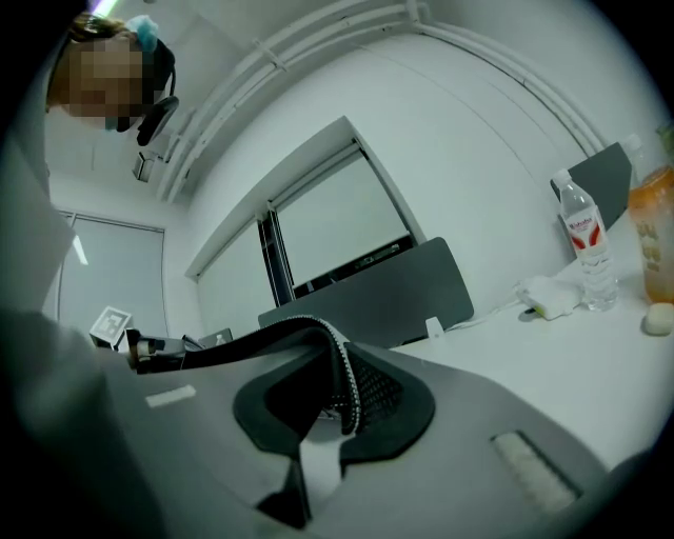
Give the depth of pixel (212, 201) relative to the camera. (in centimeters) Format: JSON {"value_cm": 116.2}
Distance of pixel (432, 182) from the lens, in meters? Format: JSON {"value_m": 0.460}
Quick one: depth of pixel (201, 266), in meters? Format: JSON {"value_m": 1.372}
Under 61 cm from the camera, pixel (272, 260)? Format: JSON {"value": false}
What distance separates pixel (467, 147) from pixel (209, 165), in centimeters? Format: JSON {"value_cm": 241.2}
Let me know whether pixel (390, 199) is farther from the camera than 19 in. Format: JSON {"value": true}
